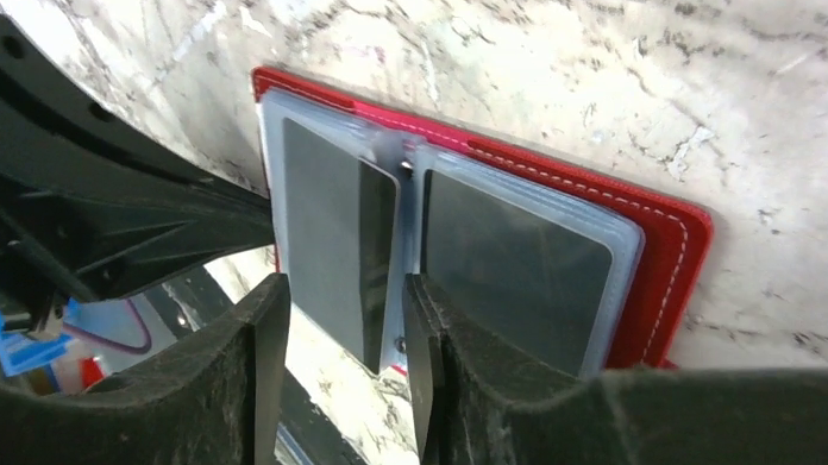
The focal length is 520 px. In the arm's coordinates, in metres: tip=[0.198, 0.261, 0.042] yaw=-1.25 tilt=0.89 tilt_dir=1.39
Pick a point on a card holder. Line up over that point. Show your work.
Card holder: pixel (673, 221)
Going straight down, the gripper lands at: (387, 261)
Offset right in the picture: about 0.069 m
Offset up in the picture: about 0.037 m
Picture right, in the arm's axes = (cos(yaw), sin(yaw)) = (cos(-1.25), sin(-1.25)) = (0.315, -0.949)
Picture up, in the arm's axes = (-sin(yaw), cos(yaw)) = (0.949, 0.315)
Move = offset right * picture right + offset up * picture up = 0.069 * (0.315, -0.949) + 0.037 * (0.949, 0.315) = (0.057, -0.054) m
Target = tip + move = (0.198, 0.261) + (0.057, -0.054) = (0.255, 0.207) m
Distance to move = sqrt(0.057^2 + (-0.054)^2) = 0.079 m
Already lined up (within 0.02 m)? 0.079 >= 0.02, so no
